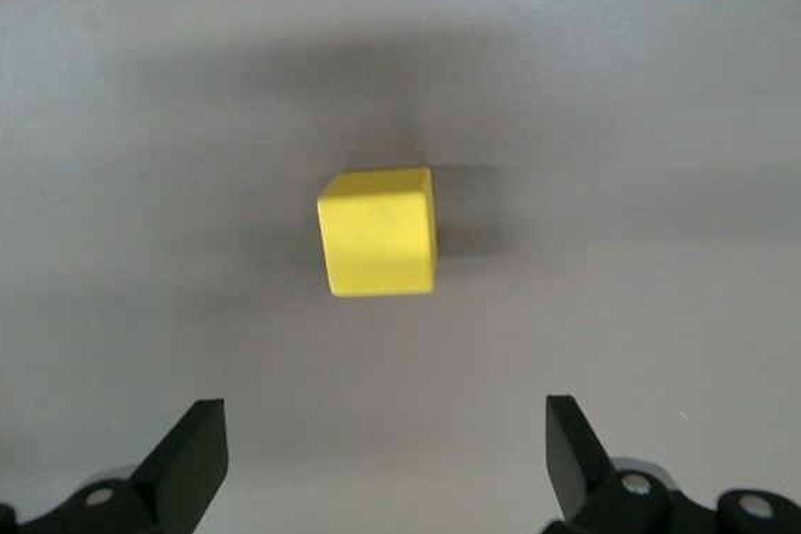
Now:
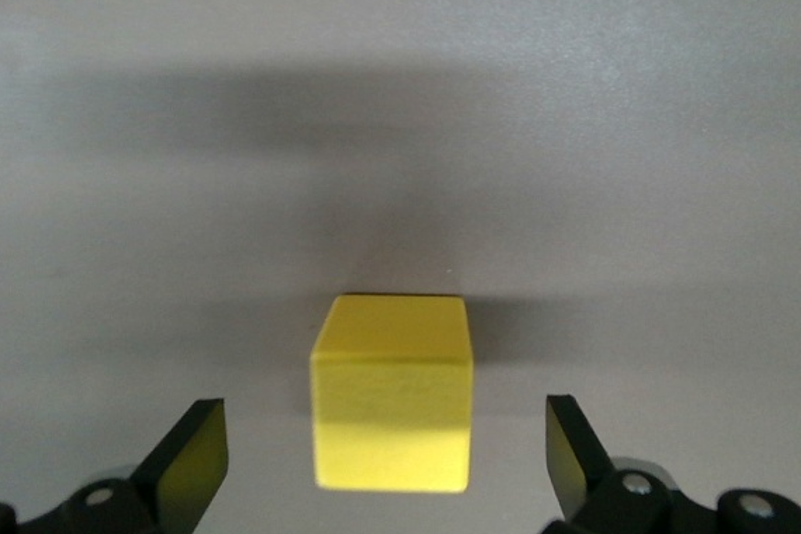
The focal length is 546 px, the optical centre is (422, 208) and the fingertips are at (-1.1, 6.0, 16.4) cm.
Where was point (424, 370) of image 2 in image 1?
[394, 204]
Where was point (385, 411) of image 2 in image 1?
[370, 236]
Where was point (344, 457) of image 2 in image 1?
[347, 272]
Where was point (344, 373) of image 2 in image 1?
[339, 210]
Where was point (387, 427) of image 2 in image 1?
[373, 249]
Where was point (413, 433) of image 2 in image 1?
[391, 251]
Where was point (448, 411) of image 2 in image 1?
[414, 232]
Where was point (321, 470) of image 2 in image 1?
[332, 282]
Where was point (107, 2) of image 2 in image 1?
out of view
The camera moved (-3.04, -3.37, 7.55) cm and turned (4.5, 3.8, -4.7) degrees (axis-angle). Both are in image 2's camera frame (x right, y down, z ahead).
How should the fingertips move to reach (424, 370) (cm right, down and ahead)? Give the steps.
Same point in image 1: (394, 204)
Lens distortion: small
With the camera's turn undone = (394, 204) rotated by (-4.5, -3.8, 4.7) degrees = (356, 243)
Parallax in y = 243 - 370 = -127 px
Pixels from centre = 243 - 208 = 35 px
Depth = (focal length * move down - pixels from centre * move ahead) / parallax = (546 * (-3.37) - 35 * 7.55) / (-127) = (-1840.02 - 264.25) / (-127) = -2104.27 / (-127) = 16.6 cm
Right of the camera = (x - centre x) * depth / focal length = (424 - 422) * 16.6 / 546 = 0.1 cm
Down from the camera = (y - centre y) * depth / focal length = (370 - 208) * 16.6 / 546 = 4.9 cm
From the fingertips = (right, down, depth) - fingertips = (0.1, 4.9, 16.6) - (-1.1, 6.0, 16.4) = (1.2, -1.1, 0.2) cm
Between the fingers? maybe
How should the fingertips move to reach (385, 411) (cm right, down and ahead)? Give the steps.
Same point in image 1: (370, 236)
Lens distortion: small
With the camera's turn undone = (370, 236) rotated by (-4.5, -3.8, 4.7) degrees = (329, 274)
Parallax in y = 274 - 411 = -137 px
Pixels from centre = 274 - 208 = 66 px
Depth = (focal length * move down - pixels from centre * move ahead) / parallax = (546 * (-3.37) - 66 * 7.55) / (-137) = (-1840.02 - 498.3) / (-137) = -2338.32 / (-137) = 17.1 cm
Right of the camera = (x - centre x) * depth / focal length = (385 - 422) * 17.1 / 546 = -1.2 cm
Down from the camera = (y - centre y) * depth / focal length = (411 - 208) * 17.1 / 546 = 6.4 cm
From the fingertips = (right, down, depth) - fingertips = (-1.2, 6.4, 17.1) - (-1.1, 6.0, 16.4) = (-0.1, 0.4, 0.7) cm
Between the fingers? maybe
